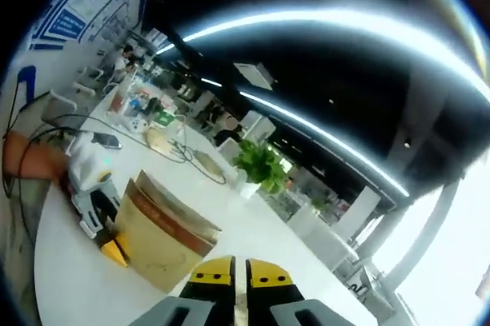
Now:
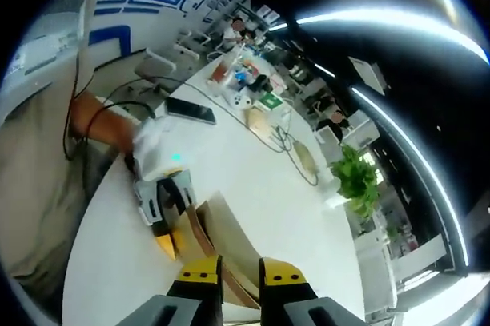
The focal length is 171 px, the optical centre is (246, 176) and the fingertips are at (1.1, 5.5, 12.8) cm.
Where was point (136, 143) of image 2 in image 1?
[73, 155]
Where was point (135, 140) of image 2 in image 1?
[72, 152]
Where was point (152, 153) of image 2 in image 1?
[87, 161]
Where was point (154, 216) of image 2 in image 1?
[96, 226]
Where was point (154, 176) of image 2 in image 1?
[90, 183]
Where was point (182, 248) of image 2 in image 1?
[128, 251]
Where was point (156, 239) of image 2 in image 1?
[102, 250]
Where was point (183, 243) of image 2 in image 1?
[128, 245]
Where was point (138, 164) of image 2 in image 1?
[75, 176]
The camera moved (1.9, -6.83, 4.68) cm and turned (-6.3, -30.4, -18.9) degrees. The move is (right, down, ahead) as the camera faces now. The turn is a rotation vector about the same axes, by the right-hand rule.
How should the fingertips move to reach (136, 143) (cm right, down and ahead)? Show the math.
Same point in image 1: (73, 155)
Lens distortion: too large to triangulate
Depth: about 17.2 cm
Right of the camera: about -13.2 cm
Down from the camera: about -4.0 cm
Offset = (right, down, depth) - fingertips = (-13.2, -4.0, 17.2) - (1.1, 5.5, 12.8) = (-14.3, -9.5, 4.4) cm
Between the fingers? no
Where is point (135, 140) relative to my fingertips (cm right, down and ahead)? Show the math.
Same point in image 1: (72, 152)
Lens distortion: too large to triangulate
Depth: about 17.0 cm
Right of the camera: about -13.3 cm
Down from the camera: about -4.4 cm
Offset = (right, down, depth) - fingertips = (-13.3, -4.4, 17.0) - (1.1, 5.5, 12.8) = (-14.4, -9.9, 4.2) cm
Between the fingers? no
